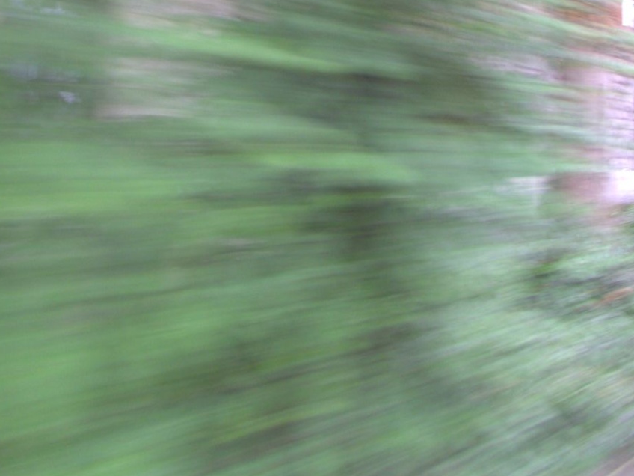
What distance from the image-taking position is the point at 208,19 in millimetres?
2283

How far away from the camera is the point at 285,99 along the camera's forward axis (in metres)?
2.67

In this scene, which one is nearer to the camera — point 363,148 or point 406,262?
point 363,148

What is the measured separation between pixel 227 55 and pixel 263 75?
0.59 feet

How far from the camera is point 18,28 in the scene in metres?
2.10

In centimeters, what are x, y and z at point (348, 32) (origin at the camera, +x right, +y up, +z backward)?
(13, 80, -299)

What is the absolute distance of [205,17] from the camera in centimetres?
226

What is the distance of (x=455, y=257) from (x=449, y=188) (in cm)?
739

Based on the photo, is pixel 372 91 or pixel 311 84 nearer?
pixel 311 84

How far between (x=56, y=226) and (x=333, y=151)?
4.94 ft

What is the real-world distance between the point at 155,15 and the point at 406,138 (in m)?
1.11

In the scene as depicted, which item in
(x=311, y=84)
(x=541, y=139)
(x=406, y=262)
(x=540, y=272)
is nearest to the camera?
(x=311, y=84)

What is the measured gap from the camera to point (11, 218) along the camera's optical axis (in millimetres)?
1846

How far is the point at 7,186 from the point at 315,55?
1306 millimetres

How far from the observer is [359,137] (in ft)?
9.21

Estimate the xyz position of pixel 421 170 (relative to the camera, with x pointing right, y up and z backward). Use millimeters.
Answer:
(363, 233, -2684)

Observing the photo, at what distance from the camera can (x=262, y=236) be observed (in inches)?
129

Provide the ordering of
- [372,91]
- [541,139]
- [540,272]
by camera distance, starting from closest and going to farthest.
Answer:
[372,91] < [541,139] < [540,272]

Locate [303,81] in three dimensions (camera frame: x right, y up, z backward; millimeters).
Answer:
(-48, 567, -2772)

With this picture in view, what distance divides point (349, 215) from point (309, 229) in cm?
27

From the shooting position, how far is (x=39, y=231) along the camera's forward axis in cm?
153

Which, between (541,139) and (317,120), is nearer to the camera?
(317,120)

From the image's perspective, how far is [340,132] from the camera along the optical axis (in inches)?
112
